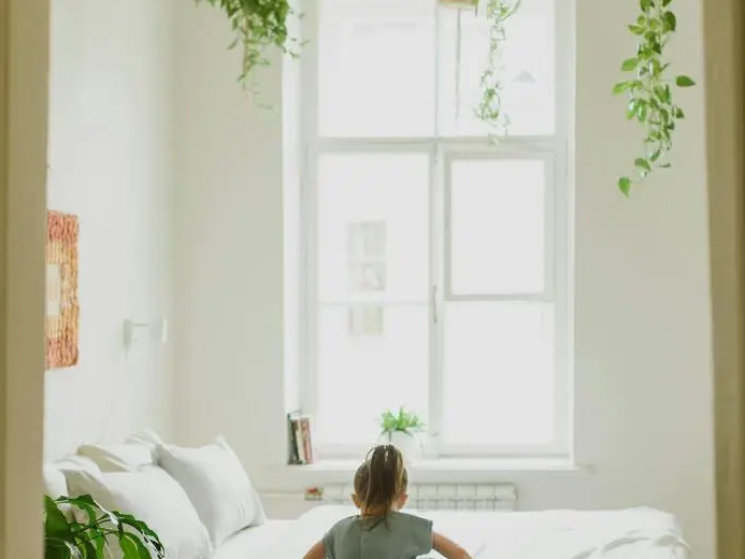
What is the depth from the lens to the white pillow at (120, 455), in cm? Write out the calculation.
Opposite edges: (76, 456), (154, 447)
Physical span across the line of sight ≈ 25.9 cm
Span in the image = √((154 - 76)² + (456 - 447)²) = 79 px
Focal length ≈ 1310 px
Depth = focal length × physical span / span in the image = 1310 × 25.9 / 79 = 429.5 cm
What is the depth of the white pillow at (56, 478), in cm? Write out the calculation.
Opposite edges: (52, 463), (56, 498)
Physical span across the line of sight ≈ 10.0 cm
Span in the image = √((56 - 52)² + (498 - 463)²) = 35 px
Depth = focal length × physical span / span in the image = 1310 × 10.0 / 35 = 374.3 cm
